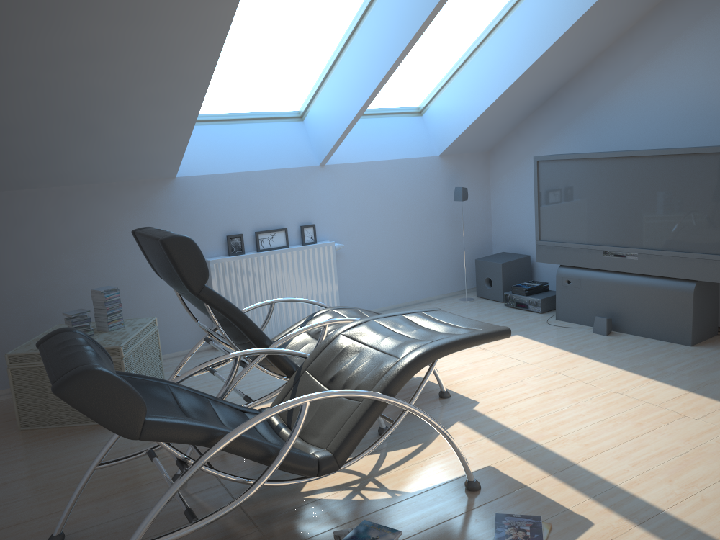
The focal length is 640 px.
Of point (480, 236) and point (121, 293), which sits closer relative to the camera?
point (121, 293)

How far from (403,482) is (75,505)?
149cm

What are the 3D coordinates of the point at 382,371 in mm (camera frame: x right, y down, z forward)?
(100, 449, 2813)

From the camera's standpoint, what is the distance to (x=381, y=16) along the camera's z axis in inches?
185

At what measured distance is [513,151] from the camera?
661 cm

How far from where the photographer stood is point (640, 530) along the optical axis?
2.58 metres

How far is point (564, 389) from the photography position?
408 centimetres

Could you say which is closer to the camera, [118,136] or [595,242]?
[118,136]

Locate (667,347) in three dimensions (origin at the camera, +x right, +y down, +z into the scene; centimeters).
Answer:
(229, 57, 473)

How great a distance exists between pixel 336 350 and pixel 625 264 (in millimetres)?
2967

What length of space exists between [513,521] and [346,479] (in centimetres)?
87

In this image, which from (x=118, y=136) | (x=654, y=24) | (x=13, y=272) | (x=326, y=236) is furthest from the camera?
(x=326, y=236)

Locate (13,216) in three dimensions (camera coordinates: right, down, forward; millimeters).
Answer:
(-2546, -394, 4695)

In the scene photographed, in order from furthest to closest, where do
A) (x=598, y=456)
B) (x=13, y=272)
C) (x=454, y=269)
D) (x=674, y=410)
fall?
(x=454, y=269) > (x=13, y=272) > (x=674, y=410) > (x=598, y=456)

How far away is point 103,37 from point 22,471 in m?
2.42

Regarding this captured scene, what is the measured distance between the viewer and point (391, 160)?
631cm

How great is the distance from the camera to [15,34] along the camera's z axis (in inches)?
129

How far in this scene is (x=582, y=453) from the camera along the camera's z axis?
324 centimetres

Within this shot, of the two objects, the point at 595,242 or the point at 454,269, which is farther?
the point at 454,269

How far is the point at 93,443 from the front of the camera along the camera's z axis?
3.81 m

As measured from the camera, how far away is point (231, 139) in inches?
222

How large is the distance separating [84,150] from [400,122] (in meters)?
3.22

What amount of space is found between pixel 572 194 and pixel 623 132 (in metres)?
0.71
